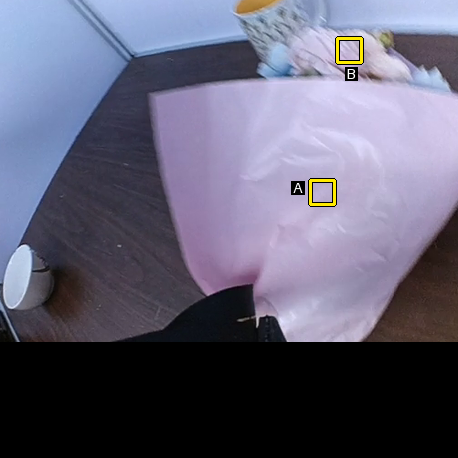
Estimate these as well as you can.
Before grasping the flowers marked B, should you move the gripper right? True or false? true
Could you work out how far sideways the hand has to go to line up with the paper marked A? About 0.046 metres to the right.
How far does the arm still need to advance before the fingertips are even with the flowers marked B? Something like 0.216 metres.
